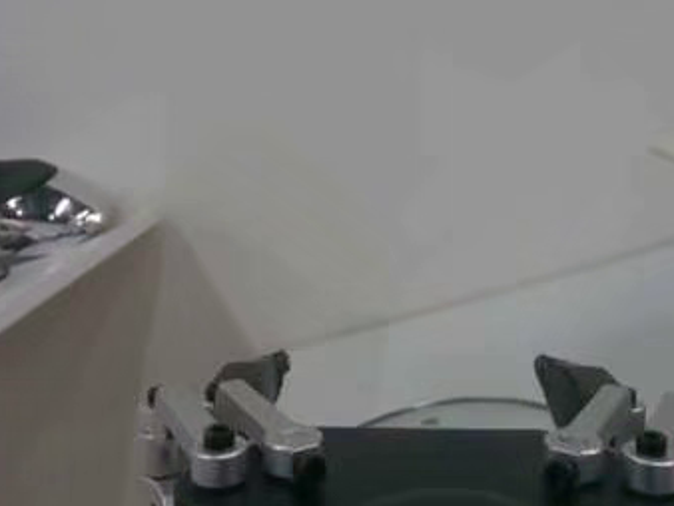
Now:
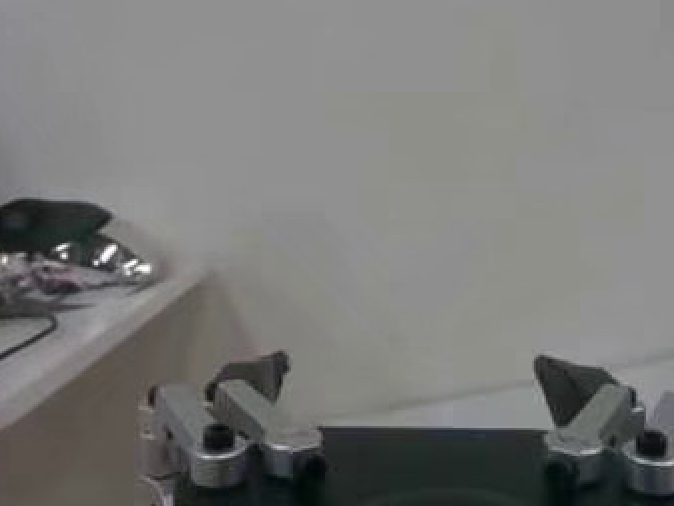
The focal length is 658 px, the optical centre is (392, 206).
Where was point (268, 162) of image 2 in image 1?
[207, 105]
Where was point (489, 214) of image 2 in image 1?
[426, 138]
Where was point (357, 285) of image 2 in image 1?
[306, 218]
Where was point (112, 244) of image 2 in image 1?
[64, 197]
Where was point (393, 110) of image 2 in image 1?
[324, 43]
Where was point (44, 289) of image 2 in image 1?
[2, 245]
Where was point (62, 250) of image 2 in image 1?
[15, 205]
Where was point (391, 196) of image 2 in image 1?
[330, 128]
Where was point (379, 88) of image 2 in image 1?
[308, 23]
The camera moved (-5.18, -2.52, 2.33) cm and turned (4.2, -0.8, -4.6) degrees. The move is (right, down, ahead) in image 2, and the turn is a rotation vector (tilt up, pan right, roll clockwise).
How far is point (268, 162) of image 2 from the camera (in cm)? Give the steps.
Same point in image 1: (207, 105)
Lens distortion: small
With the camera's turn undone = (207, 105) rotated by (-4.2, 0.8, 4.6) degrees = (225, 140)
Disparity in x = 225 - 268 = -43 px
Pixels from centre = 225 - 392 = -167 px
Depth = (focal length · move right - pixels from centre · move ahead) / disparity = (658 · (-5.18) - (-167) · 2.33) / (-43) = (-3408.44 - (-389.11)) / (-43) = -3019.33 / (-43) = 70.2 cm
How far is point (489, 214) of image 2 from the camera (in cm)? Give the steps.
Same point in image 1: (426, 138)
Lens distortion: small
With the camera's turn undone = (426, 138) rotated by (-4.2, 0.8, 4.6) degrees = (438, 190)
Disparity in x = 438 - 489 = -51 px
Pixels from centre = 438 - 392 = 46 px
Depth = (focal length · move right - pixels from centre · move ahead) / disparity = (658 · (-5.18) - 46 · 2.33) / (-51) = (-3408.44 - 107.18) / (-51) = -3515.62 / (-51) = 68.9 cm
